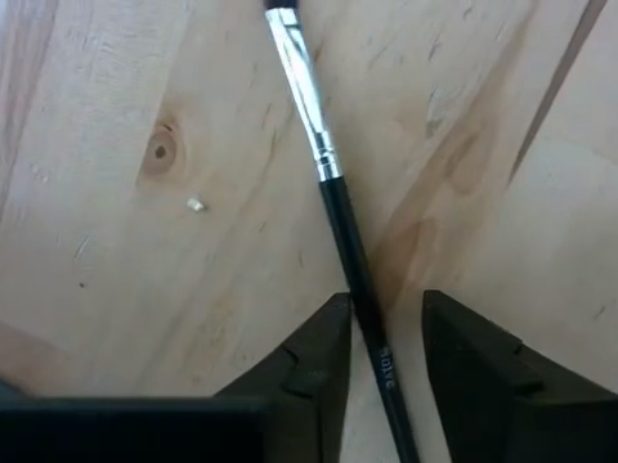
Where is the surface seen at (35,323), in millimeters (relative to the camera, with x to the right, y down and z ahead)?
(-78, 27, 127)

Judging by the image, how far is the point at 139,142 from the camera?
0.110 meters

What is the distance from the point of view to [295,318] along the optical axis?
0.108 metres

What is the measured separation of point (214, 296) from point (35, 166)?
0.059 m

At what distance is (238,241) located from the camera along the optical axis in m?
0.107

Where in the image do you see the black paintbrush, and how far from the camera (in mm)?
[348, 245], 101 mm

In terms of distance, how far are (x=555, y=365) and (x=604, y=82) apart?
0.065 meters

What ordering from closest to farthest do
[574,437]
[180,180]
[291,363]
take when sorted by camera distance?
[574,437]
[291,363]
[180,180]

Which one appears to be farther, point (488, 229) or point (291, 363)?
point (488, 229)

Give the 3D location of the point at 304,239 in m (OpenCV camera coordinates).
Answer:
(-0.001, 0.002, 0.104)

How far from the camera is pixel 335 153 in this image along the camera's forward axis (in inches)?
3.88

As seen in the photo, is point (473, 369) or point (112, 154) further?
point (112, 154)

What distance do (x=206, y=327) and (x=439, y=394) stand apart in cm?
6.1

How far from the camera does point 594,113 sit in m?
0.087

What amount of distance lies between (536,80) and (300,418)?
0.085 metres

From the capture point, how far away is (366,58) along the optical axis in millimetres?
93

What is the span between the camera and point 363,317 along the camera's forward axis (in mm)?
104

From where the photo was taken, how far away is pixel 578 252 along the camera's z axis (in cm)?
9.3
